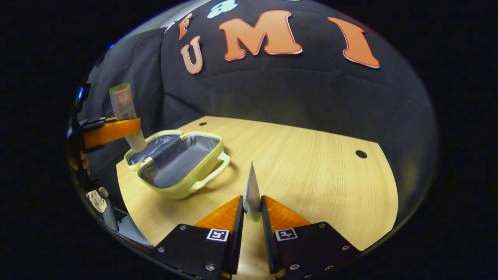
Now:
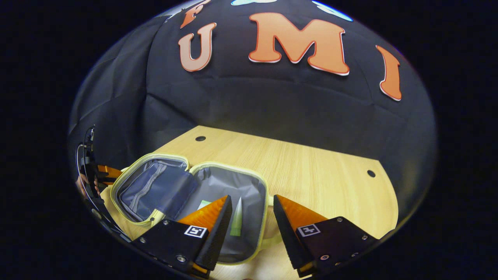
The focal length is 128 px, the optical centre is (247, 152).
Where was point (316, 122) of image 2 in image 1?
[289, 101]
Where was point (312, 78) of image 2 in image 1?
[273, 62]
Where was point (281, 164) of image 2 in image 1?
[254, 137]
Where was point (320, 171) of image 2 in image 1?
[289, 143]
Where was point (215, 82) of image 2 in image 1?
[209, 80]
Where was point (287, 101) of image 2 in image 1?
[260, 87]
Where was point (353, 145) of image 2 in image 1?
[337, 121]
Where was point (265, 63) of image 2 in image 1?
[236, 60]
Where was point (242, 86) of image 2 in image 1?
[227, 81]
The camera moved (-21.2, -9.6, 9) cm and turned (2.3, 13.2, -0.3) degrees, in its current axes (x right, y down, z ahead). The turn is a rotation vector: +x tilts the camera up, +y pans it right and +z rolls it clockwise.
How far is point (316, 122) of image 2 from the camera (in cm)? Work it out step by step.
Same point in image 1: (289, 101)
Lens distortion: too large to triangulate
Depth ~ 45.7 cm
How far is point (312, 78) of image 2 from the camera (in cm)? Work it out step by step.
Same point in image 1: (273, 62)
Lens distortion: too large to triangulate
Depth ~ 33.5 cm
